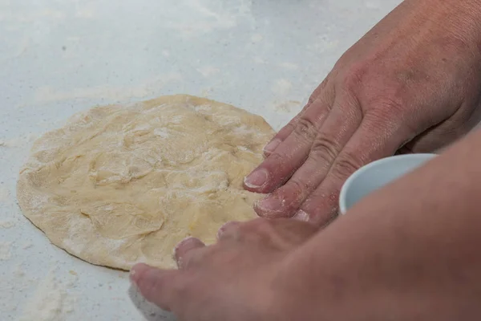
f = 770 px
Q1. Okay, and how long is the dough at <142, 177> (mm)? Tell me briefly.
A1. Maybe 185 millimetres.

